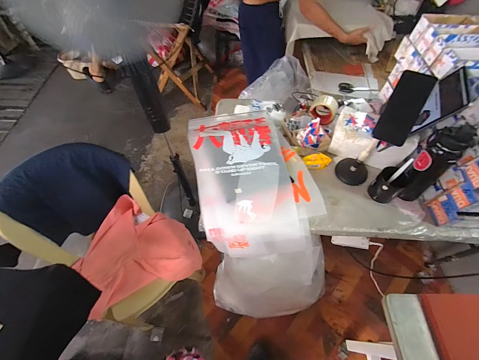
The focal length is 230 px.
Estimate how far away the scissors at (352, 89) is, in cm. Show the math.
Opposite edges: (338, 87), (377, 90)
True span across the line of sight ≈ 18.9 cm
Apparent span = √((377 - 338)² + (90 - 87)²) = 39 px
Distance from the camera = focal length × true span / apparent span = 230 × 18.9 / 39 = 111.5 cm
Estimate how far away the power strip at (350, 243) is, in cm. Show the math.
Opposite edges: (331, 238), (369, 244)
True span across the line of sight ≈ 13.8 cm
Apparent span = √((369 - 331)² + (244 - 238)²) = 38 px
Distance from the camera = focal length × true span / apparent span = 230 × 13.8 / 38 = 83.5 cm
